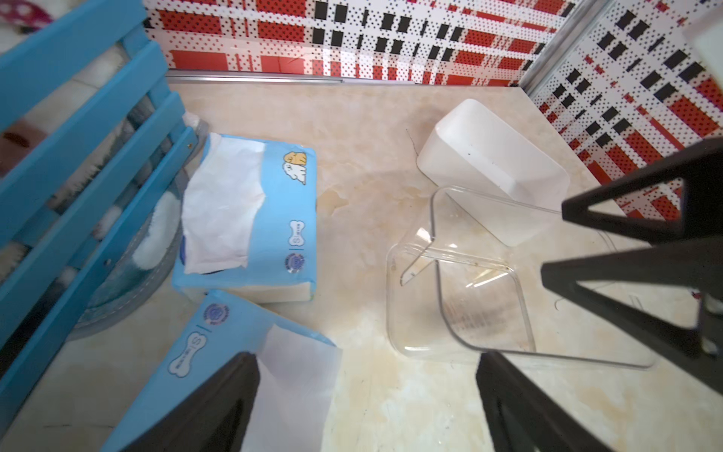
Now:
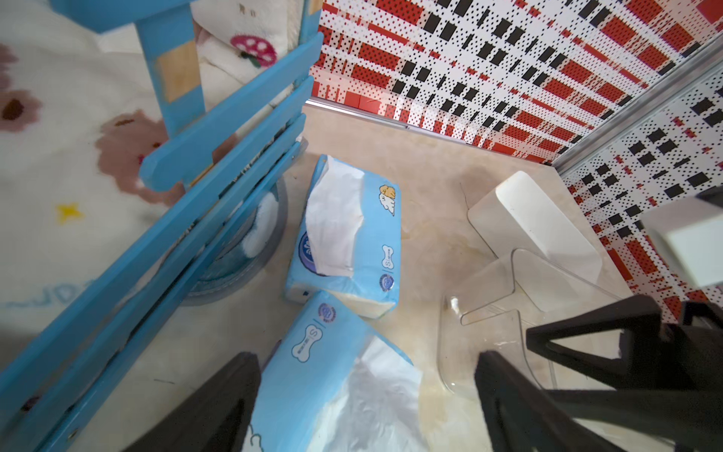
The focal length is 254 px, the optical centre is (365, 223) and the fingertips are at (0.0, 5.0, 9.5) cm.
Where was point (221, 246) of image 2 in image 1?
[108, 266]
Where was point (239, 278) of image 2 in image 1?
[137, 295]
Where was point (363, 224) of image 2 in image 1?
[265, 202]
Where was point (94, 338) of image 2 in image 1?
out of view
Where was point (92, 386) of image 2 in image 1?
out of view
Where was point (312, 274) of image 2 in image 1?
[193, 275]
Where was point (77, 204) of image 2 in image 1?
out of view
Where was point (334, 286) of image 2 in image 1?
[231, 281]
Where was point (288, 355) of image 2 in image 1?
[164, 373]
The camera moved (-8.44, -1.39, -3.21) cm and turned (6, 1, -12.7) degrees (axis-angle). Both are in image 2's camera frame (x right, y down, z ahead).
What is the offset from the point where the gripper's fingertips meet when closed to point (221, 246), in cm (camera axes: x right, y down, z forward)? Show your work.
In image 1: (108, 266)
Lens distortion: small
Without the rotation = (108, 266) rotated by (-6, -1, 12.7) degrees = (90, 234)
Disparity in x = 90 − 221 = -131 px
Pixels from centre = 90 − 365 = -275 px
Depth = (focal length × move right − pixels from centre × move ahead) ÷ disparity = (254 × (-8.44) − (-275) × (-3.21)) ÷ (-131) = (-2143.76 − 882.75) ÷ (-131) = -3026.51 ÷ (-131) = 23.1 cm
Right of the camera = (x − centre x) × depth ÷ focal length = (221 − 365) × 23.1 ÷ 254 = -13.1 cm
Down from the camera = (y − centre y) × depth ÷ focal length = (246 − 223) × 23.1 ÷ 254 = 2.1 cm
Offset = (right, down, depth) − fingertips = (-13.1, 2.1, 23.1) − (0.0, 5.0, 9.5) = (-13.1, -2.9, 13.6) cm
Is that point where the fingertips would close? no
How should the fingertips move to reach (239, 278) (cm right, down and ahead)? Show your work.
In image 1: (137, 295)
Lens distortion: small
Without the rotation = (137, 295) rotated by (-6, -1, 12.7) degrees = (109, 270)
Disparity in x = 109 − 239 = -130 px
Pixels from centre = 109 − 365 = -256 px
Depth = (focal length × move right − pixels from centre × move ahead) ÷ disparity = (254 × (-8.44) − (-256) × (-3.21)) ÷ (-130) = (-2143.76 − 821.76) ÷ (-130) = -2965.52 ÷ (-130) = 22.8 cm
Right of the camera ≈ -11.4 cm
Down from the camera ≈ 4.6 cm
Offset = (right, down, depth) − fingertips = (-11.4, 4.6, 22.8) − (0.0, 5.0, 9.5) = (-11.4, -0.4, 13.3) cm
Is that point where the fingertips would close? no
